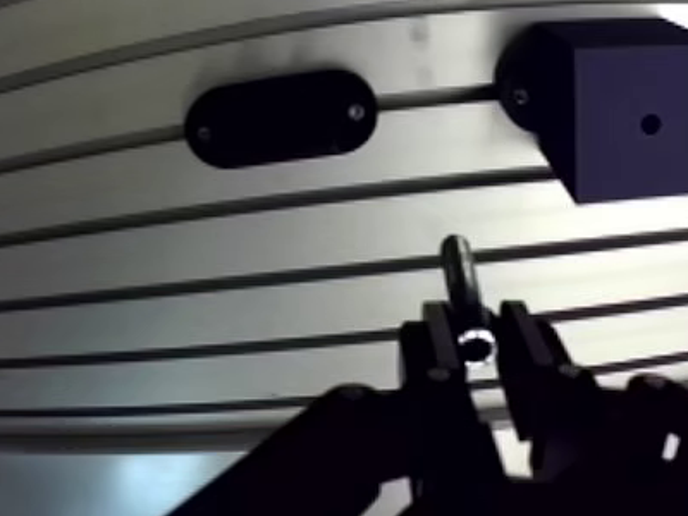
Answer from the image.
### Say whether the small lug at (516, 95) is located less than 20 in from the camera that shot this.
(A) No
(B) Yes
B

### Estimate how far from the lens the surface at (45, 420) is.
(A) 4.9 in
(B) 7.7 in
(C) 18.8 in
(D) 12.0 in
C

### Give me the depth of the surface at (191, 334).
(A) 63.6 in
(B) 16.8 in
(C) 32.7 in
B

